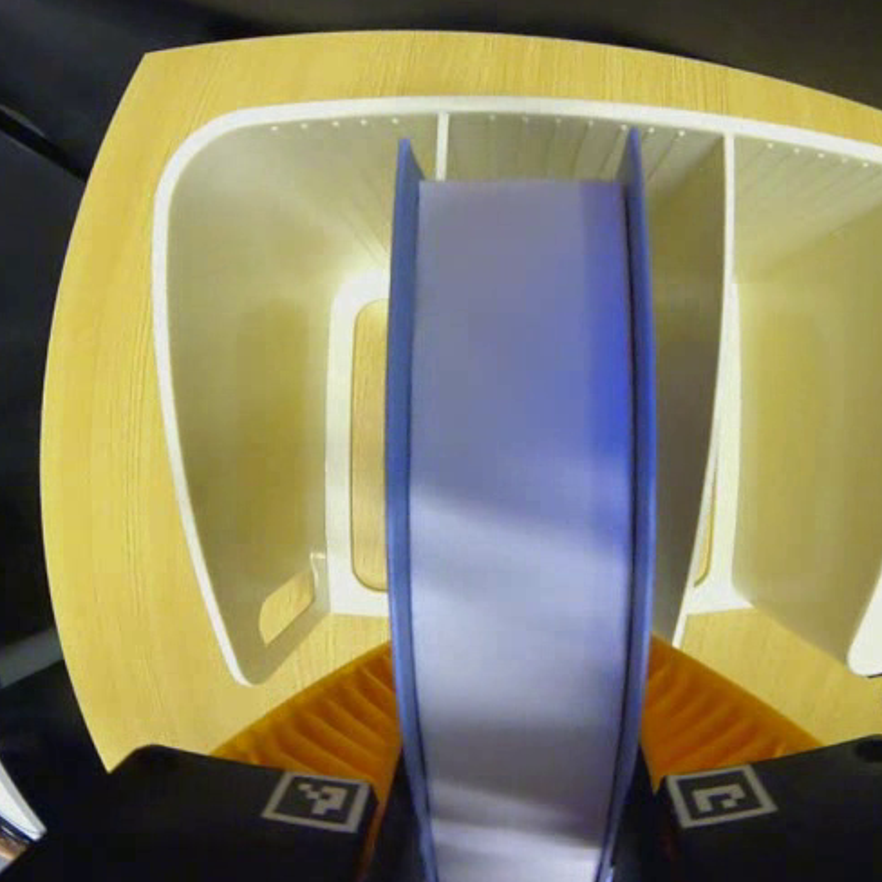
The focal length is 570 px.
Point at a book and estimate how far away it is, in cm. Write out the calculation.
Location: (519, 530)
Edges: (387, 543), (653, 543)
Size in pixels = 653 - 387 = 266 px
True size ≈ 4.5 cm
Depth = focal length * true size / size in pixels = 570 * 4.5 / 266 = 9.6 cm
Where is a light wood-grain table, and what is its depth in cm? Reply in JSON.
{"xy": [111, 458], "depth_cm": 28.1}
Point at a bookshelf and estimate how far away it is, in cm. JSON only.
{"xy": [816, 458], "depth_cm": 22.3}
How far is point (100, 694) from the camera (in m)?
0.268
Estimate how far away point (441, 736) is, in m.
0.087
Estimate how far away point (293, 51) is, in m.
0.295
